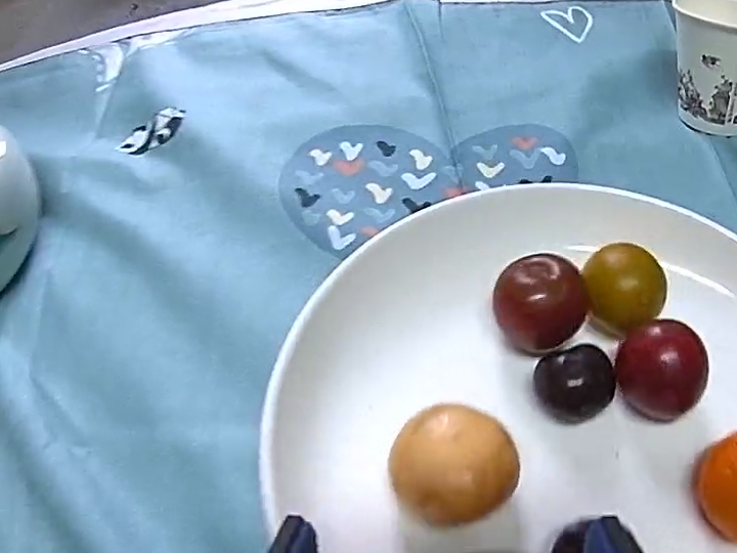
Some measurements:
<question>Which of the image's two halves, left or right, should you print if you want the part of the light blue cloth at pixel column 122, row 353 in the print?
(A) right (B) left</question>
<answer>(B)</answer>
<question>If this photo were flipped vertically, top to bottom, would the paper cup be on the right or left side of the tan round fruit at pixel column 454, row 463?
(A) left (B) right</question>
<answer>(B)</answer>
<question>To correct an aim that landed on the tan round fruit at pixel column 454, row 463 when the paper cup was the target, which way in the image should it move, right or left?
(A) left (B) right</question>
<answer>(B)</answer>
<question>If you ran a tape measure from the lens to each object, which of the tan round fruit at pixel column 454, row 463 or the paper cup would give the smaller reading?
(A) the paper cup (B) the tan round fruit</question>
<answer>(B)</answer>
